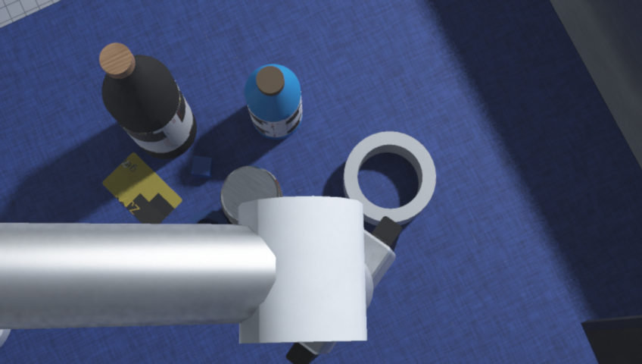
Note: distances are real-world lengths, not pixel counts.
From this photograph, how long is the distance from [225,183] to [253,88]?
0.368ft

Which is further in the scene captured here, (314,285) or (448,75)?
(448,75)

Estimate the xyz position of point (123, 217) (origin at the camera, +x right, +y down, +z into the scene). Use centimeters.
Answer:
(-23.9, 4.2, 120.0)

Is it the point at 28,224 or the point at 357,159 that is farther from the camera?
the point at 357,159

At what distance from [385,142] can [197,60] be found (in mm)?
259

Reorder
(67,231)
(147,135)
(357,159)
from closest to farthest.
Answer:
(67,231)
(147,135)
(357,159)

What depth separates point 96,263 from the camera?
22.22 inches

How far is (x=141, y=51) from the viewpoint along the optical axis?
1.233m

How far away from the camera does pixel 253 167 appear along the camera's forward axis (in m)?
1.056

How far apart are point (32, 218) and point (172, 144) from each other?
204mm

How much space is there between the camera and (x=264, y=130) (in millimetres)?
1177

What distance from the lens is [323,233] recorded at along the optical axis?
0.598 meters

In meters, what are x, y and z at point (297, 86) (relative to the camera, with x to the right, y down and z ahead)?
(-0.026, -0.105, 1.103)

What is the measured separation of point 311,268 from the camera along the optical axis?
59.2cm

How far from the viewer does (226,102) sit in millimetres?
1222

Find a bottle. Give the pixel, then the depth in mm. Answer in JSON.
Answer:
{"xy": [274, 101], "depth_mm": 1082}

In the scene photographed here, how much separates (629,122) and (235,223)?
53.1cm

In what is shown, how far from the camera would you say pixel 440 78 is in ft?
4.026
